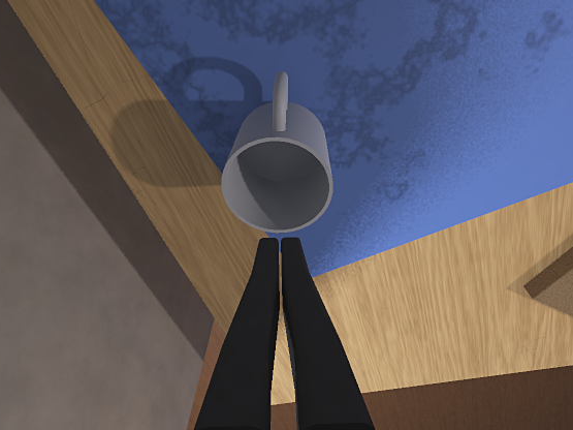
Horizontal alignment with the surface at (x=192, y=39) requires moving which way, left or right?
With respect to the fingers, the surface at (x=192, y=39) is located on the left.
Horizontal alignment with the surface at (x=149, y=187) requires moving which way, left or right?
With respect to the fingers, the surface at (x=149, y=187) is located on the left.
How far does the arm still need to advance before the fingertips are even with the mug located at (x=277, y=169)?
Along the tool axis, the mug located at (x=277, y=169) sits beyond the tool tip by 19.3 centimetres.
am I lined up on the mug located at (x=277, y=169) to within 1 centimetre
no
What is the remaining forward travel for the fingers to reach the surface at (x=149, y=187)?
The approach depth from the fingertips to the surface at (x=149, y=187) is about 21.1 centimetres.
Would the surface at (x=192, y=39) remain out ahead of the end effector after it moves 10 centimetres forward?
yes
